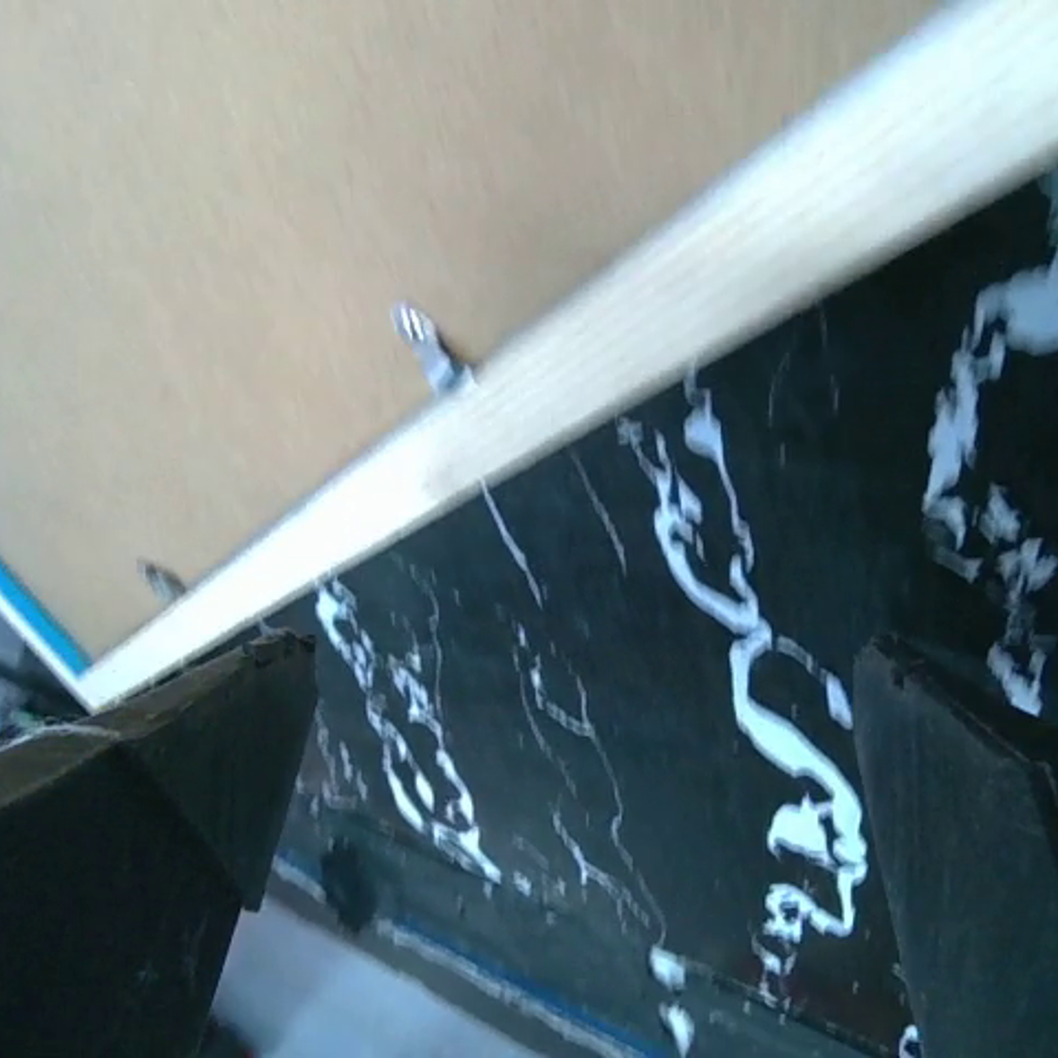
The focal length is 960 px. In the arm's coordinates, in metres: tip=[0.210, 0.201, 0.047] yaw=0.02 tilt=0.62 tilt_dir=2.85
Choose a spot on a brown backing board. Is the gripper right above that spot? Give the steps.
Brown backing board: pixel (89, 210)
Going straight down, the gripper lands at: (679, 543)
Gap right in the picture ≈ -0.136 m
Gap up in the picture ≈ 0.036 m
Picture right, in the arm's axes = (cos(yaw), sin(yaw)) = (cos(0.02), sin(0.02)) = (1.000, 0.020)
Picture up, in the arm's axes = (-sin(yaw), cos(yaw)) = (-0.020, 1.000)
Move = gap right × picture right + gap up × picture up = -0.136 × (1.000, 0.020) + 0.036 × (-0.020, 1.000) = (-0.137, 0.033) m
Goal = tip + move = (0.210, 0.201) + (-0.137, 0.033) = (0.073, 0.234) m
Distance to move = √((-0.137)² + 0.033²) = 0.141 m
Lined up (within 0.02 m)? 0.141 ≥ 0.02, so no
